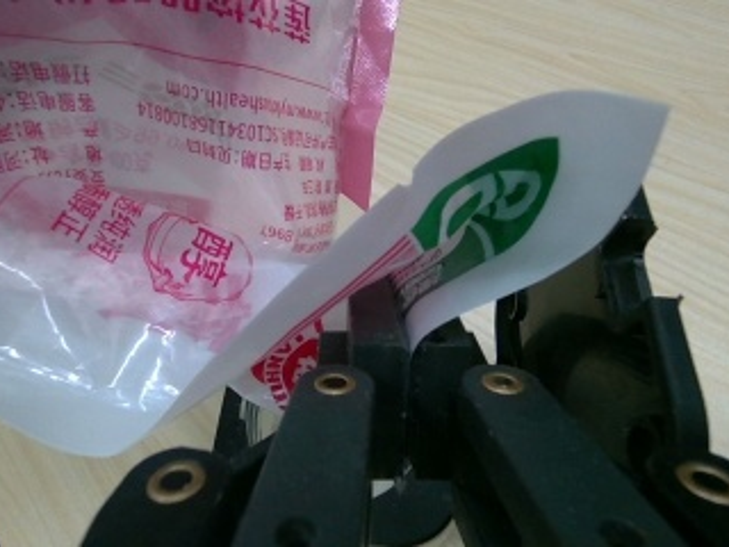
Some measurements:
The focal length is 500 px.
(1) does the camera sit more than 8in from the point at (725, 26)
(yes/no)
Solution: yes
(2) The point at (641, 42) is how far from the camera? Give it in inches. Just the number.
Solution: 13.3
(3) Which of the two, the point at (716, 64) or the point at (493, 206), is further from the camera?
Solution: point at (716, 64)
(4) distance camera the point at (415, 272)
Give it in inches. Just the number.
Solution: 3.5
(5) How far is the point at (474, 418) from where the picture was taken? Give it in inches. Just the number.
Solution: 2.7
(6) What is the true 3D distance from the point at (641, 42) to the point at (725, 26)? Give it in inches. Just the number.
Solution: 2.1
